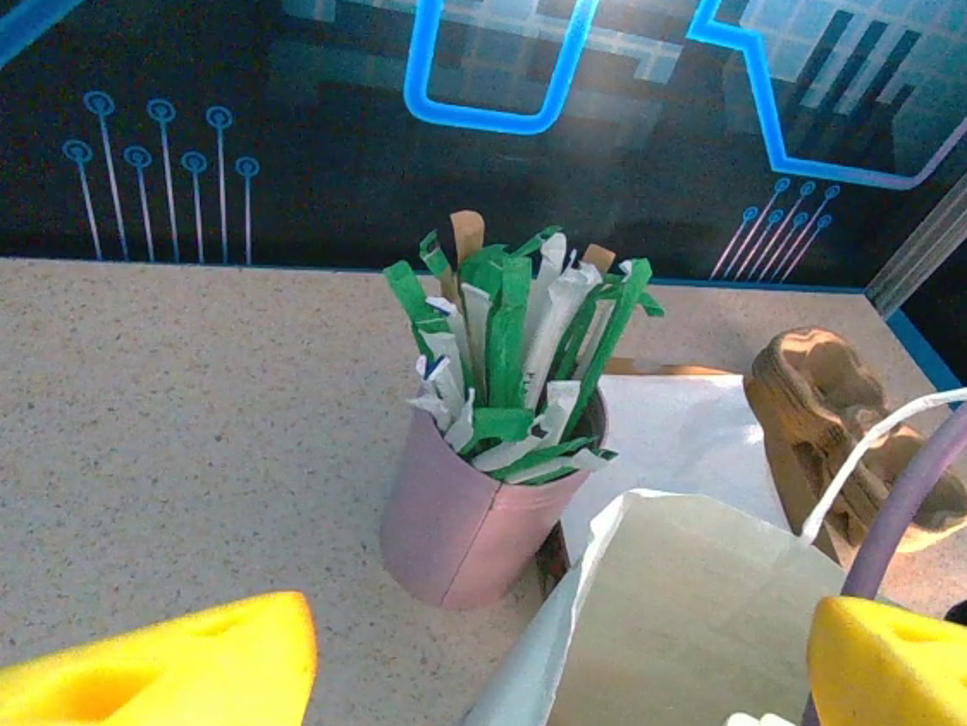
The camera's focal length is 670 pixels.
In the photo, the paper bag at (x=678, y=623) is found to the right of the gripper.
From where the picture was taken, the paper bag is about 26 cm away.
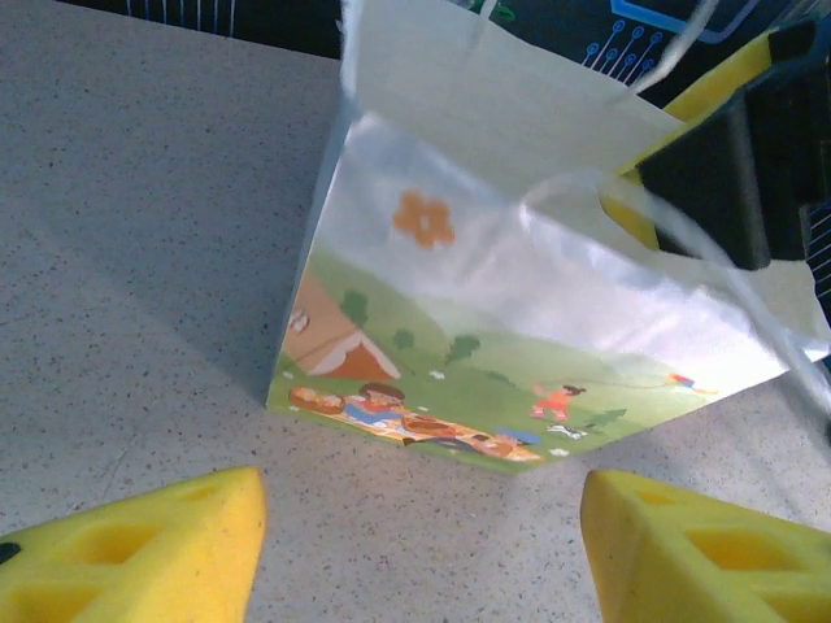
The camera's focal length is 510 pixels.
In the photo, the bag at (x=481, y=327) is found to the right of the gripper.
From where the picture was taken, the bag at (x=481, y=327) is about 24 cm away.
